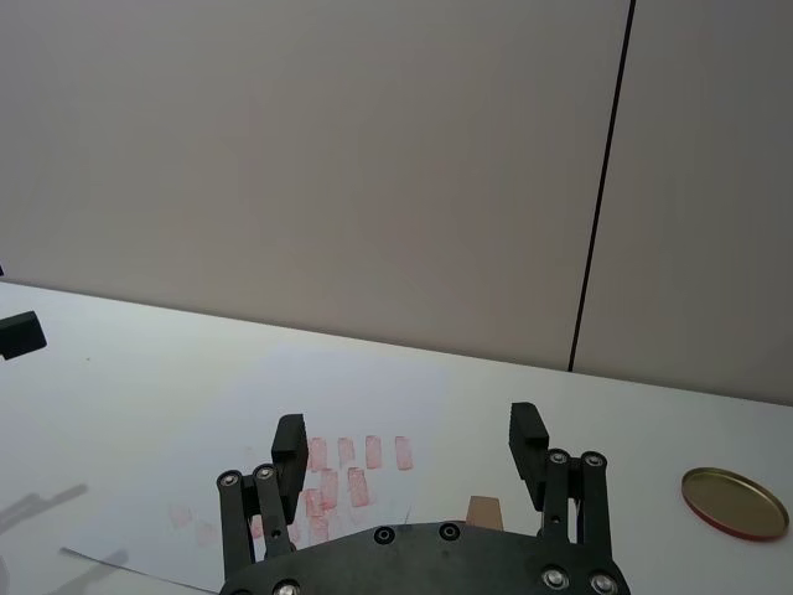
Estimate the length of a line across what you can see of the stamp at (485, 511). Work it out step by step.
Real size ≈ 2.1 cm
Endpoints: (467, 509), (500, 514)
Size in pixels = √((500 - 467)² + (514 - 509)²) = 33 px
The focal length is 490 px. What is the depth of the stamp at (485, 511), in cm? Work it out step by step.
Depth = focal length × real size / size in pixels = 490 × 2.1 / 33 = 31.2 cm
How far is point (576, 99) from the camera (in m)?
0.417
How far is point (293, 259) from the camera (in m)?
0.563
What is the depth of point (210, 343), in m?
0.554
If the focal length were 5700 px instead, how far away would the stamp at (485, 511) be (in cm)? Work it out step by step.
Depth = focal length × real size / size in pixels = 5700 × 2.1 / 33 = 362.7 cm
